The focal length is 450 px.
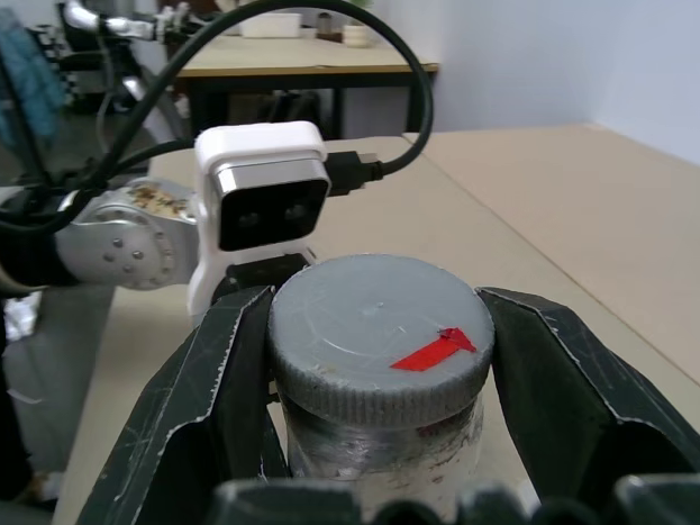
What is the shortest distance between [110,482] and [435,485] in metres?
0.064

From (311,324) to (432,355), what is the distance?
0.024 metres

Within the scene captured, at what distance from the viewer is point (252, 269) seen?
0.181 metres

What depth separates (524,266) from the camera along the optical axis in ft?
1.396

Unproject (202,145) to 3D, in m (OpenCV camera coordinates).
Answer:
(-0.051, -0.040, 0.150)

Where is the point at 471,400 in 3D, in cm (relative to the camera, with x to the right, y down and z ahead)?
(2.3, 2.6, 8.4)

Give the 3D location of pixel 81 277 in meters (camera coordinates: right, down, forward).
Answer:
(-0.157, 0.008, 0.254)

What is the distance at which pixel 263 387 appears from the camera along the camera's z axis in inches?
3.48

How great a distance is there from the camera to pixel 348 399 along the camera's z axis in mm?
76

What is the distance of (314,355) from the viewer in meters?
0.082

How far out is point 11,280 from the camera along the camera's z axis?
258mm

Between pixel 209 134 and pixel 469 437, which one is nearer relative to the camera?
pixel 469 437

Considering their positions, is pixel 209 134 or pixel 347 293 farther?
pixel 209 134

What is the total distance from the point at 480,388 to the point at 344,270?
4.1 cm

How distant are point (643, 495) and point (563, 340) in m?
0.024

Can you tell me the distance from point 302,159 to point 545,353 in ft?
0.363

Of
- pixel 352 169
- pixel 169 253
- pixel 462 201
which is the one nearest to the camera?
pixel 352 169

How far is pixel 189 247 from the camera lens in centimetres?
24.6

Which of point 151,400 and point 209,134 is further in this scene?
point 209,134

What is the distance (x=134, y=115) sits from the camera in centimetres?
17.0

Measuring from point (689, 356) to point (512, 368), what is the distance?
1.086 ft

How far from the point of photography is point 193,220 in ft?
0.792

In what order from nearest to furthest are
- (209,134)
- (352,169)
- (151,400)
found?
(151,400) → (209,134) → (352,169)
